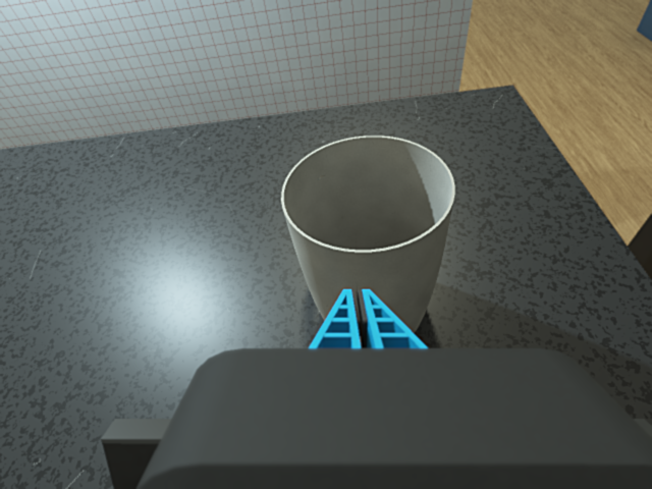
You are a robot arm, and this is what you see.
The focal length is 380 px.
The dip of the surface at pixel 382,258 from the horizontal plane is 90 degrees.
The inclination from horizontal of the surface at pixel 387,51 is 90 degrees.
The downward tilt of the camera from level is 49 degrees.
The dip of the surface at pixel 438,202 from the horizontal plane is 89 degrees.
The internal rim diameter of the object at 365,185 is 8.7 centimetres.
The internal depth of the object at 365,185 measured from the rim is 11.2 centimetres.
